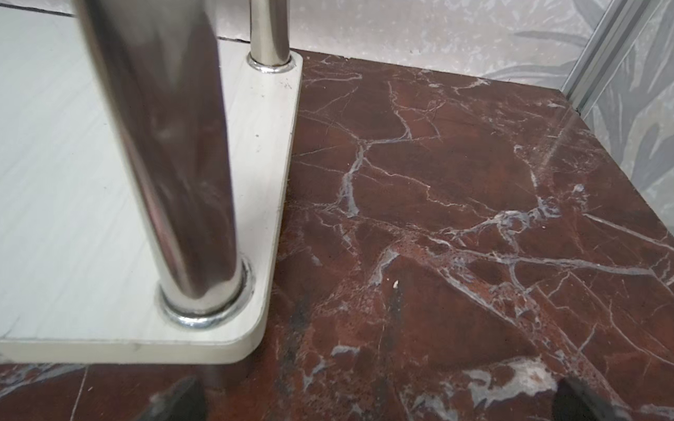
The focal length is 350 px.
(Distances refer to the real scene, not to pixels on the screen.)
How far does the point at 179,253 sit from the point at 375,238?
150 mm

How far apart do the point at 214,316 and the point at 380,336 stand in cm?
10.0

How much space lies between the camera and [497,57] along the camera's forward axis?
42.9cm

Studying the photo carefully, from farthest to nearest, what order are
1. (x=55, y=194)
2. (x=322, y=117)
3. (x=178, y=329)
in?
(x=322, y=117)
(x=55, y=194)
(x=178, y=329)

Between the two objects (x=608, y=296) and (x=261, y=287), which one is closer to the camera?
(x=261, y=287)

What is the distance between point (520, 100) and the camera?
38.5 centimetres

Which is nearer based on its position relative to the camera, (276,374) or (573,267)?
(276,374)

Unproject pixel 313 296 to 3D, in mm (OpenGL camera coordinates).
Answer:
(-12, -45, -206)

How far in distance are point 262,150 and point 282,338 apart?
0.297 feet

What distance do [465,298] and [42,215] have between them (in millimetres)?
206

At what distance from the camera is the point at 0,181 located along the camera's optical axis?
0.153 metres

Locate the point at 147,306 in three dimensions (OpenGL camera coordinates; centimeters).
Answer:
(-6.2, -2.9, -12.7)

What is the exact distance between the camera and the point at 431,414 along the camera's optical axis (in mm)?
172

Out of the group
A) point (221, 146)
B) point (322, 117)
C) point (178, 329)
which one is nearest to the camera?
point (221, 146)

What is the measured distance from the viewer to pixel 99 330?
121 millimetres

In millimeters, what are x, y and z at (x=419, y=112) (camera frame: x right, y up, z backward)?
(84, 92, -343)

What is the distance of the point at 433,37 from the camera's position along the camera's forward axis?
419 millimetres

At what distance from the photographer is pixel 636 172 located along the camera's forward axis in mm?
367

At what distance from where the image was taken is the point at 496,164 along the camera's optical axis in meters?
0.302

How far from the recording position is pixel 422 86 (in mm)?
377

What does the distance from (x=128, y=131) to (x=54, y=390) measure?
150mm

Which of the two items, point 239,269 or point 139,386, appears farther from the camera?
point 139,386

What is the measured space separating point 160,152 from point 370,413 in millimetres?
146
